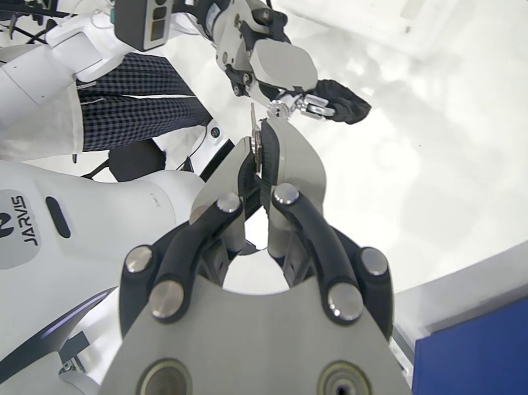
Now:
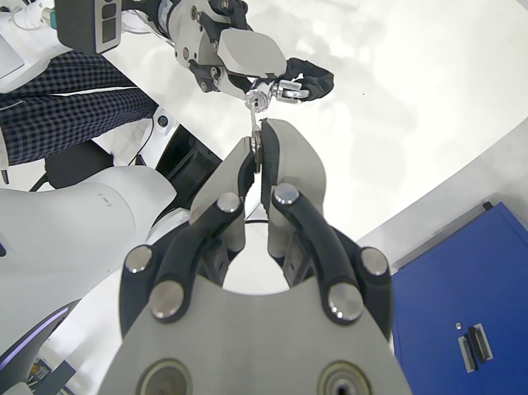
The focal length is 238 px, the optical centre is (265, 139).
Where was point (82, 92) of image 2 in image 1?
[153, 97]
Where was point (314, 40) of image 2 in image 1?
[378, 85]
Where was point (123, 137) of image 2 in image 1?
[177, 138]
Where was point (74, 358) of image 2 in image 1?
[91, 332]
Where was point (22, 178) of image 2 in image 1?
[88, 163]
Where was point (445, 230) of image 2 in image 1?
[491, 302]
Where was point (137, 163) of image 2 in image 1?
[186, 167]
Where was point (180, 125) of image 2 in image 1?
[228, 139]
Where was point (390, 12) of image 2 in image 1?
[459, 67]
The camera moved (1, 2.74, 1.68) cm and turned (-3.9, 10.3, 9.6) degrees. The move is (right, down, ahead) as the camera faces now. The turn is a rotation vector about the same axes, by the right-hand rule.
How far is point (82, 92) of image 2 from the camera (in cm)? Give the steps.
In image 1: (153, 97)
Lens distortion: small
Corrected for the turn = (153, 97) rotated by (3.9, -10.3, -9.6) degrees = (86, 100)
Shift in y = 100 − 92 = 8 px, too small to triangulate
Depth by eye ≈ 84.0 cm
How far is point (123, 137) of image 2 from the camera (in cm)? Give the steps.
In image 1: (177, 138)
Lens distortion: small
Corrected for the turn = (177, 138) rotated by (3.9, -10.3, -9.6) degrees = (124, 141)
Shift in y = 141 − 137 = 4 px, too small to triangulate
Depth by eye ≈ 142.9 cm
